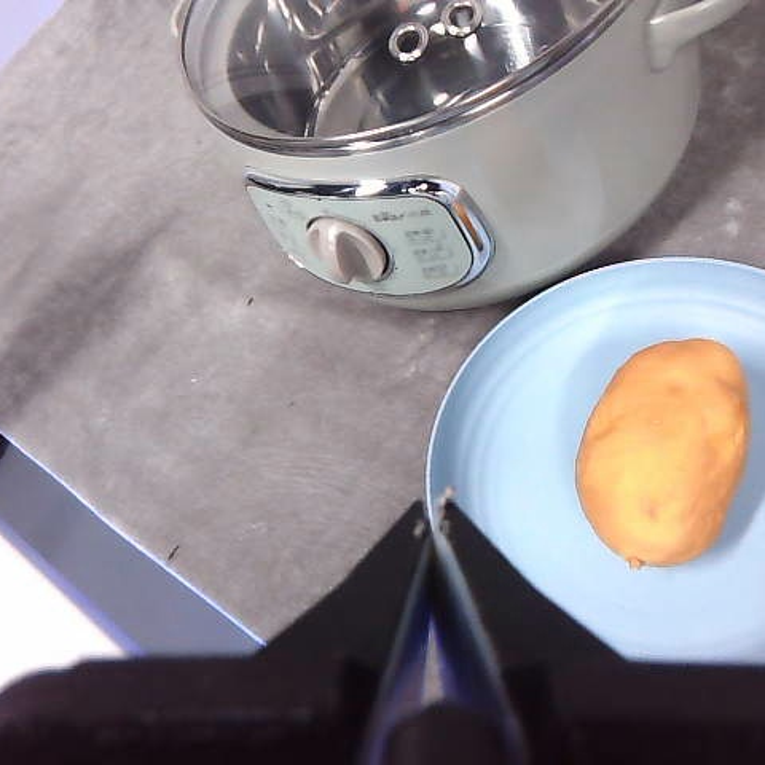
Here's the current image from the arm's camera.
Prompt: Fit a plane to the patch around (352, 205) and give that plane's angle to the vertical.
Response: 16 degrees

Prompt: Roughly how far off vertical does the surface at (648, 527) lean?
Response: 47 degrees

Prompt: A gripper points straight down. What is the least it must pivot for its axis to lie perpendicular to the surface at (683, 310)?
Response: 27 degrees

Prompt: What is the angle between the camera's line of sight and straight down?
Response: 36 degrees

